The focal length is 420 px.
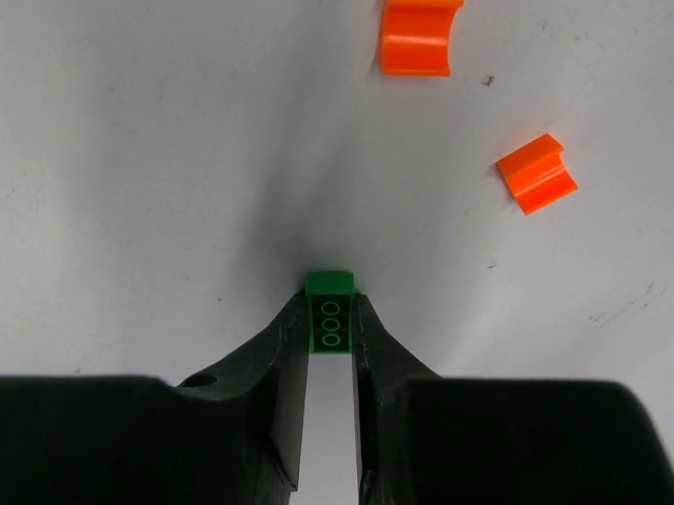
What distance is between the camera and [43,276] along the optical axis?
13.6cm

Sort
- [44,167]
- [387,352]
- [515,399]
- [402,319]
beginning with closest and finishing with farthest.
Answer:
1. [515,399]
2. [387,352]
3. [44,167]
4. [402,319]

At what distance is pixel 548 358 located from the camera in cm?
17.8

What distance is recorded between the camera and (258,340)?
0.10m

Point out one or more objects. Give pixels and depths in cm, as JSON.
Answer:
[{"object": "small dark green lego", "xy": [329, 317], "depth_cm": 14.0}]

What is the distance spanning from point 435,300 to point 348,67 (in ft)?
0.29

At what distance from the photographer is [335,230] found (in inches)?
5.14

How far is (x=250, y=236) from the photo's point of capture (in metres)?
0.13

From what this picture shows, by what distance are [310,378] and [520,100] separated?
13.3 cm

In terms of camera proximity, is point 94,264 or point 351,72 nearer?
point 351,72

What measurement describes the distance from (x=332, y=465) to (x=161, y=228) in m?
0.17

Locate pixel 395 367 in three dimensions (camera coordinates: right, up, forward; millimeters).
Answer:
(10, -23, 82)

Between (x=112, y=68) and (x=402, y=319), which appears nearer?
(x=112, y=68)

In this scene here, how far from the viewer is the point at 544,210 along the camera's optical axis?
0.13m

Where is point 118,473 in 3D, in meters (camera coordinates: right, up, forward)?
(-0.017, -0.017, 0.030)

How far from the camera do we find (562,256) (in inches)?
5.59

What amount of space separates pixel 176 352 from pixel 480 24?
0.498 ft

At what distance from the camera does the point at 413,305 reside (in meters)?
0.15
